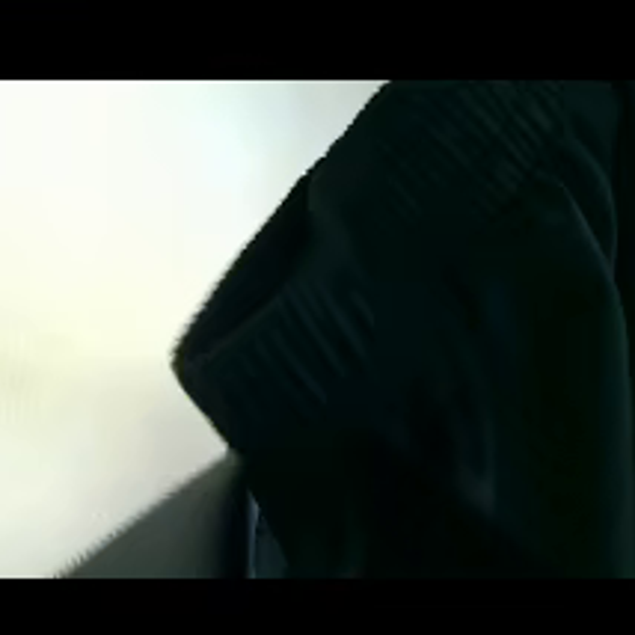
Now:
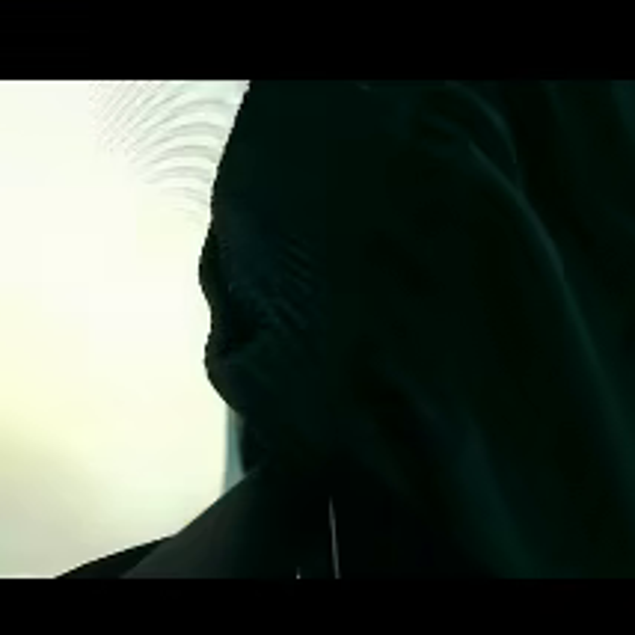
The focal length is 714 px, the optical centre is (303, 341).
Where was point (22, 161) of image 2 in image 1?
[57, 143]
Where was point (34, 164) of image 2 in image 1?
[70, 151]
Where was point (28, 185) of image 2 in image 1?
[56, 173]
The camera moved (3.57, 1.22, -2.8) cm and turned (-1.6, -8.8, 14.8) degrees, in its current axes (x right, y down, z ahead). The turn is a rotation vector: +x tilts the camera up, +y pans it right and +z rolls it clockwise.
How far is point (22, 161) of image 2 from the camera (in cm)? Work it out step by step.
Match in image 1: (57, 143)
Lens distortion: small
Corrected for the turn = (57, 143) rotated by (1.6, 8.8, -14.8) degrees = (129, 184)
Disparity in x = 129 - 22 = 107 px
Pixels from centre = 129 - 303 = -174 px
Depth = (focal length * move right - pixels from centre * move ahead) / disparity = (714 * 3.57 - (-174) * (-2.8)) / 107 = (2548.98 - 487.2) / 107 = 2061.78 / 107 = 19.3 cm
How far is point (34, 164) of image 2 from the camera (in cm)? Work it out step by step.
Match in image 1: (70, 151)
Lens distortion: small
Corrected for the turn = (70, 151) rotated by (1.6, 8.8, -14.8) degrees = (143, 188)
Disparity in x = 143 - 34 = 109 px
Pixels from centre = 143 - 303 = -160 px
Depth = (focal length * move right - pixels from centre * move ahead) / disparity = (714 * 3.57 - (-160) * (-2.8)) / 109 = (2548.98 - 448) / 109 = 2100.98 / 109 = 19.3 cm
